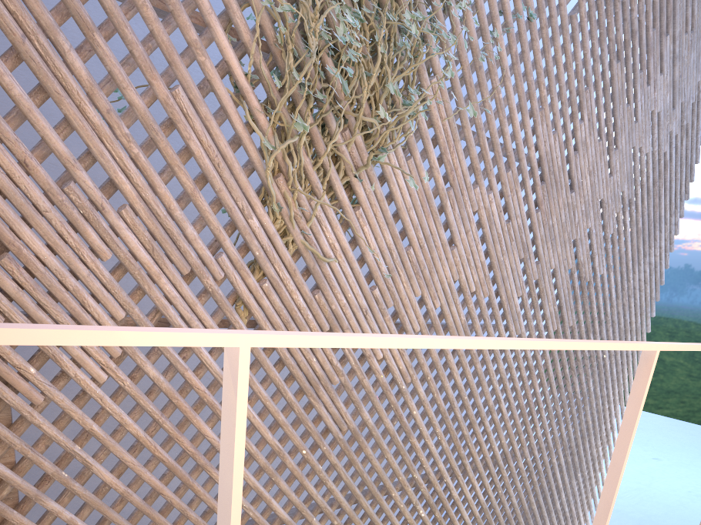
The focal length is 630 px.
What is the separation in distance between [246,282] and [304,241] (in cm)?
26

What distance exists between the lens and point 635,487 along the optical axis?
6.62 m

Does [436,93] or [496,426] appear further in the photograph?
[496,426]

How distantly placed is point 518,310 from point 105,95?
2234mm

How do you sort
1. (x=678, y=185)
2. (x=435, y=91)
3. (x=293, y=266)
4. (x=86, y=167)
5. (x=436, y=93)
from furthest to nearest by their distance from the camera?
(x=678, y=185)
(x=435, y=91)
(x=436, y=93)
(x=293, y=266)
(x=86, y=167)

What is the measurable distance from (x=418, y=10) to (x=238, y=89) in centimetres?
75

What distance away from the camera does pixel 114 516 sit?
176cm

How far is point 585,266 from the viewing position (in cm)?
392

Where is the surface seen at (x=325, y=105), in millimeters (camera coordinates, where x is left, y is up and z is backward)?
(76, 435, -2254)

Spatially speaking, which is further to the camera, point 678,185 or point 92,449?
point 678,185

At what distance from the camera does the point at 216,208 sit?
6.82 ft

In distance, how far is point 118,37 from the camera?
3326 millimetres

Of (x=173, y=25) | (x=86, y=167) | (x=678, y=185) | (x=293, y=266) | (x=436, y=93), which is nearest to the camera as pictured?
(x=86, y=167)

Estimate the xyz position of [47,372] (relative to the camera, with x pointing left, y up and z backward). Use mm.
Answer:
(1454, -493, -3077)

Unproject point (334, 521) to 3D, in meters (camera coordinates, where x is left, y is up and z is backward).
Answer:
(0.07, -1.03, -2.51)

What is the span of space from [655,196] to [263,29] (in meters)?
3.24

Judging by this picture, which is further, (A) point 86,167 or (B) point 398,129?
(B) point 398,129

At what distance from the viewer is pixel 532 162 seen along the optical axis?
10.9 feet

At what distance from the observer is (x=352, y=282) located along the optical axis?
2464mm

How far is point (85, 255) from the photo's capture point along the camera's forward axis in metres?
1.72

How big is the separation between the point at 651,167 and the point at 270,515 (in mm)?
3227

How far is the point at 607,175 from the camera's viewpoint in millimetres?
3908

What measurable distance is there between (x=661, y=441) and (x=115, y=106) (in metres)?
8.76
